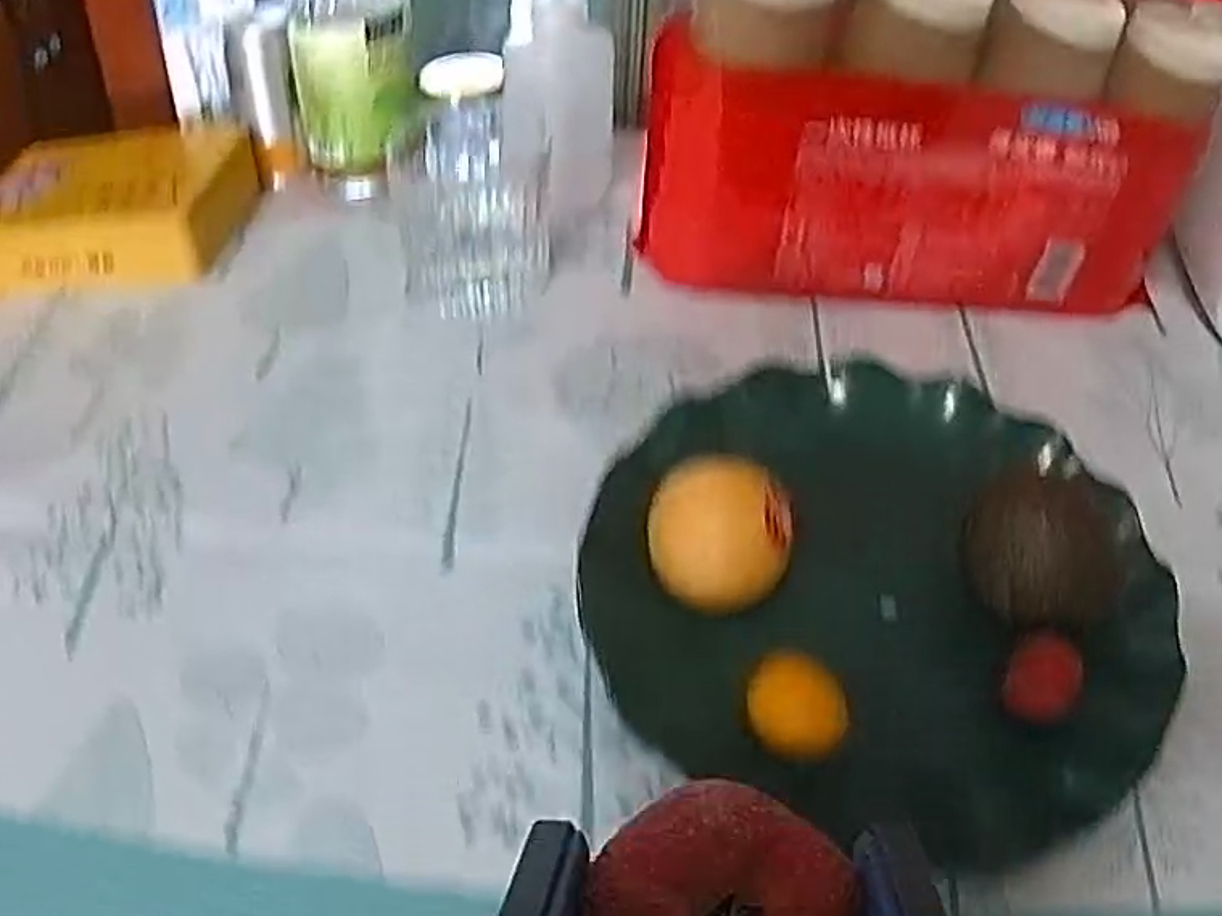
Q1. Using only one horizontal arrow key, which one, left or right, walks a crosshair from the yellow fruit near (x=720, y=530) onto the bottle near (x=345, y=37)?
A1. left

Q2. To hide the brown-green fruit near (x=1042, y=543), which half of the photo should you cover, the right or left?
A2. right

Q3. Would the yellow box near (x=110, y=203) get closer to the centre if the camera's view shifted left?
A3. yes

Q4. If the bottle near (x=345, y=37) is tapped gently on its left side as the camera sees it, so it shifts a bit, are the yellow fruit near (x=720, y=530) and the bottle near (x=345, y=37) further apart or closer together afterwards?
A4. closer together

